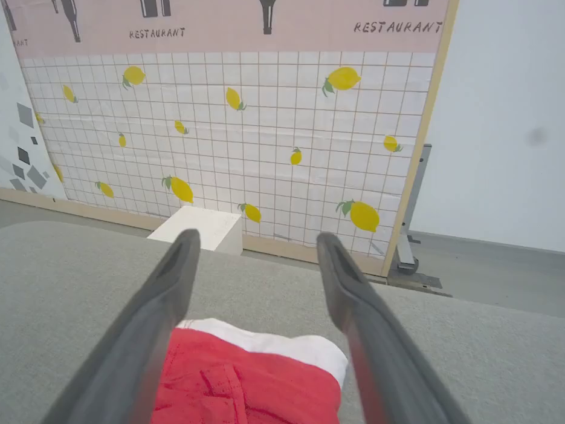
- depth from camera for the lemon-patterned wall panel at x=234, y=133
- 0.844 m
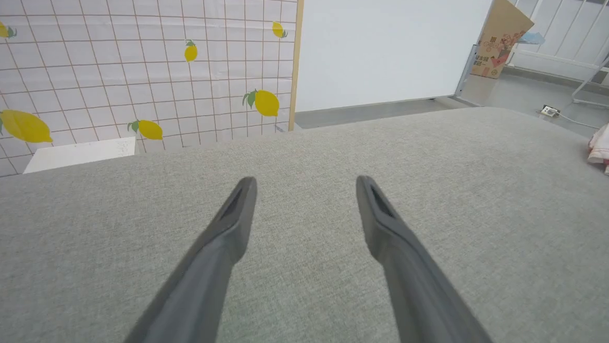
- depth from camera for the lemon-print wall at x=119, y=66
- 0.561 m
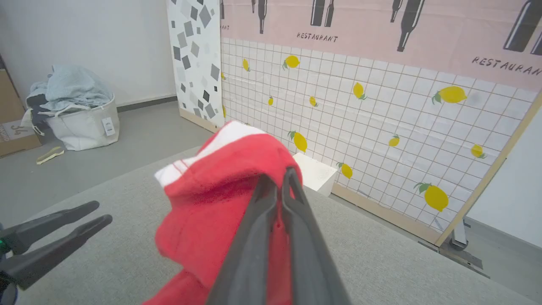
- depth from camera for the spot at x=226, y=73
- 1.196 m
